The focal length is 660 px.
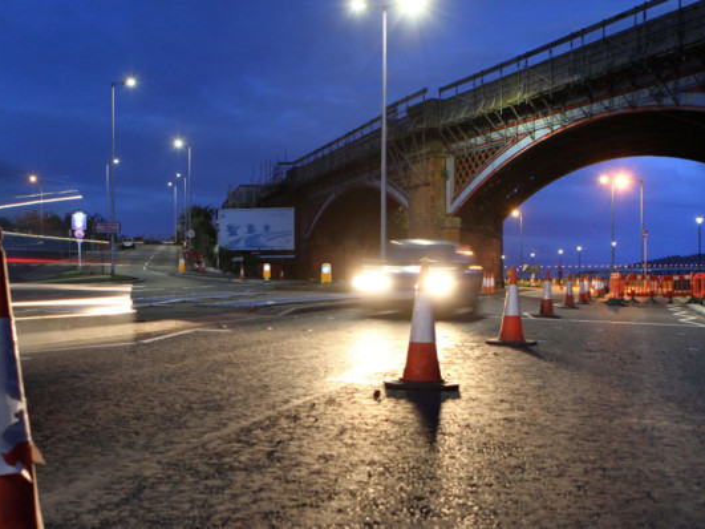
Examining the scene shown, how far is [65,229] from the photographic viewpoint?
3556 cm

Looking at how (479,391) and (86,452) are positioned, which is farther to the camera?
(479,391)

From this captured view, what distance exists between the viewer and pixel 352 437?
13.9ft

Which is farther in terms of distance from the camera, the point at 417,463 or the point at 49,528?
the point at 417,463

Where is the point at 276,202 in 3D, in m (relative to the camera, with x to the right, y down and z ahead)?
(-7.61, -6.21, 66.00)

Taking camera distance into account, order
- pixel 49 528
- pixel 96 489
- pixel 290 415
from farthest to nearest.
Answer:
pixel 290 415 → pixel 96 489 → pixel 49 528

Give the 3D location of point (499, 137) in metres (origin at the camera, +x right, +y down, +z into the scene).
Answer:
(7.36, -6.33, 32.72)

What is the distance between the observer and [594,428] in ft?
15.0

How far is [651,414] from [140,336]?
7.40m

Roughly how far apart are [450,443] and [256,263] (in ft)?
184

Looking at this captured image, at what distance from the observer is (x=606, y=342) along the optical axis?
10.2 metres

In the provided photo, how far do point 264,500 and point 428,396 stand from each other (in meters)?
2.81

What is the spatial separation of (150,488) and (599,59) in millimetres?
27015

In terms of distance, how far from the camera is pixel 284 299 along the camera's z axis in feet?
61.3

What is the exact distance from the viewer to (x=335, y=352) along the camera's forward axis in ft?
27.1

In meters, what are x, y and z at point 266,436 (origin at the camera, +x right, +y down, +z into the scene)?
(-0.55, 1.10, 4.21)

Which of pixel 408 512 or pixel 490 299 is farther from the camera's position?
pixel 490 299

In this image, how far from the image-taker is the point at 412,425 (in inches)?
181

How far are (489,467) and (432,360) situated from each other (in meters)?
2.50

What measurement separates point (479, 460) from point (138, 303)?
14.8 metres

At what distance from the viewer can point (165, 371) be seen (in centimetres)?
674

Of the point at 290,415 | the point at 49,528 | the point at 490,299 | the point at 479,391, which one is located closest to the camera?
the point at 49,528

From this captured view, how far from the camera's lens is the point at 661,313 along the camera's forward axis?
58.5ft
